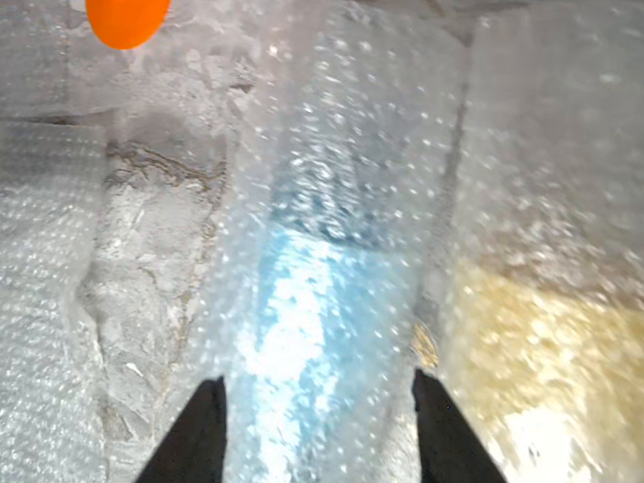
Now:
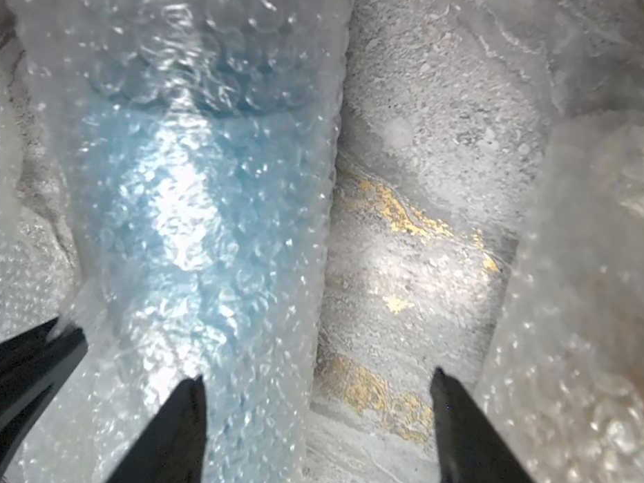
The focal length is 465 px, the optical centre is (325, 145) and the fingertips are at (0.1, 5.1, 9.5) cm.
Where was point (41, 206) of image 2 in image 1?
[91, 306]
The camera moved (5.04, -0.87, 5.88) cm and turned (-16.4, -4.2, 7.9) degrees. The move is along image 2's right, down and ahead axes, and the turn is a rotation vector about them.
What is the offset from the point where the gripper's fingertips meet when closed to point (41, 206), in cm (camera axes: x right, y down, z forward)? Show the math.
Same point in image 1: (91, 306)
Lens distortion: small
Corrected for the turn = (91, 306) rotated by (16.4, 4.2, -7.9) degrees = (158, 190)
Disparity in x = 158 − 41 = 117 px
Pixels from centre = 158 − 325 = -167 px
Depth = (focal length × move right − pixels from centre × move ahead) / disparity = (465 × 5.04 − (-167) × 5.88) / 117 = (2343.6 − (-981.96)) / 117 = 3325.56 / 117 = 28.4 cm
Right of the camera ≈ -17.3 cm
Down from the camera ≈ 3.5 cm
Offset = (right, down, depth) − fingertips = (-17.3, 3.5, 28.4) − (0.1, 5.1, 9.5) = (-17.4, -1.6, 18.9) cm
Would the fingertips close on that exact spot? no
